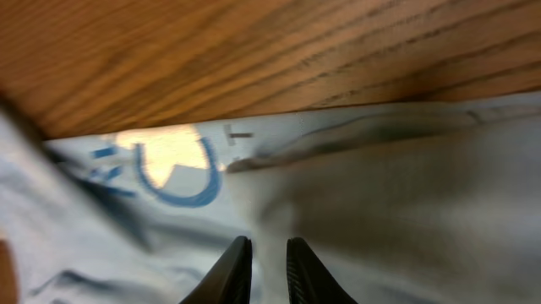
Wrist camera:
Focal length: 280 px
**Please report the distance between the lens and pixel 320,252.**
14.0cm

**From where the camera is, is pixel 476,116 the more distant one compared to pixel 204,104? Return a boolean.**
false

**Compared with pixel 271,149, is pixel 439,72 farther from the camera? Return a boolean.**
false

**Could you work out the distance between pixel 476,116 and pixel 271,149?**
8.7cm

